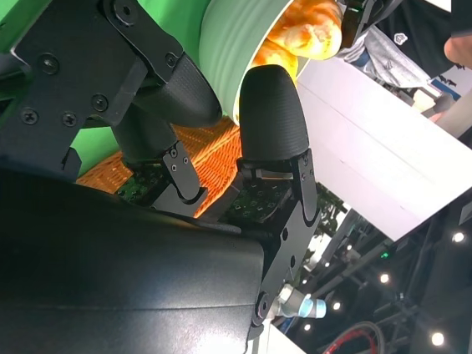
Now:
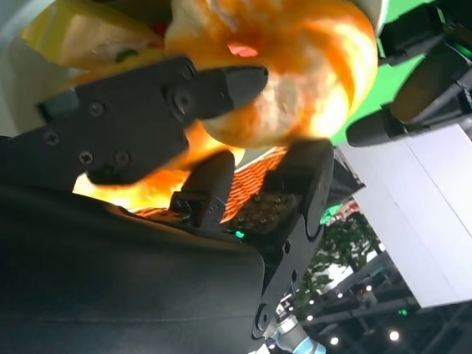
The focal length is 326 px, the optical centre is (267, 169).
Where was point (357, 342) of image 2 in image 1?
[357, 299]
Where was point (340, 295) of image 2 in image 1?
[327, 264]
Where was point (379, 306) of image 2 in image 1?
[364, 259]
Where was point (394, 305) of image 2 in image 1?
[376, 253]
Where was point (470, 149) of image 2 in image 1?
[383, 93]
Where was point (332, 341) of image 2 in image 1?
[335, 307]
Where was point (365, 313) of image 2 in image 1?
[354, 270]
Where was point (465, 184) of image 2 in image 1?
[391, 124]
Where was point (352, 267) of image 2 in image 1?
[328, 233]
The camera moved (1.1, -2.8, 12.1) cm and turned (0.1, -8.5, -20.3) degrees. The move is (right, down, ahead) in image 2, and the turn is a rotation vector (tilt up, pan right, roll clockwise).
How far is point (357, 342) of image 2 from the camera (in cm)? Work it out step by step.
In image 1: (357, 299)
Lens distortion: small
With the camera's turn undone = (357, 299) rotated by (-0.1, 8.5, 20.3) degrees = (356, 338)
Disparity in y = 338 − 342 = -4 px, too small to triangulate
Depth by eye ≈ 493.2 cm
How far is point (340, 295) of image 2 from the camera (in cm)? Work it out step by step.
In image 1: (327, 264)
Lens distortion: small
With the camera's turn undone = (327, 264) rotated by (-0.1, 8.5, 20.3) degrees = (339, 292)
Disparity in y = 292 − 295 = -3 px, too small to triangulate
Depth by eye ≈ 524.4 cm
